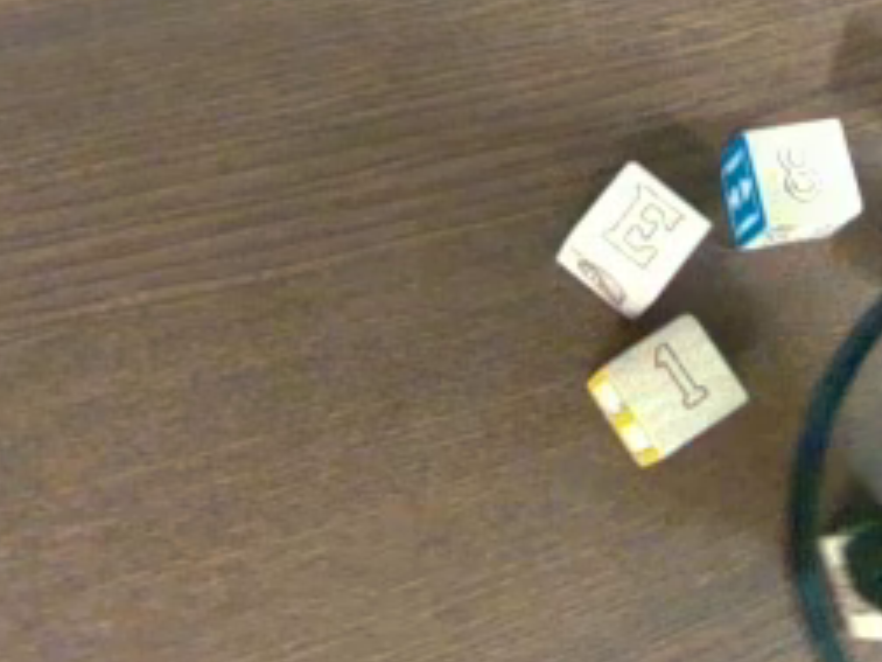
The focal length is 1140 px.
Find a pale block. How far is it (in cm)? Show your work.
Pixel: (666, 387)
Edges: (614, 425), (718, 354)
Size in the image = sqrt((718 - 614)^2 + (425 - 354)^2) = 126 px
Physical size: about 3.5 cm
Distance from the camera = focal length * physical size / size in the image = 1140 * 3.5 / 126 = 31.7 cm
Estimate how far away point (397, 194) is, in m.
0.35
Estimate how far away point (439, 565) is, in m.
0.33
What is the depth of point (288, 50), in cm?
35.8
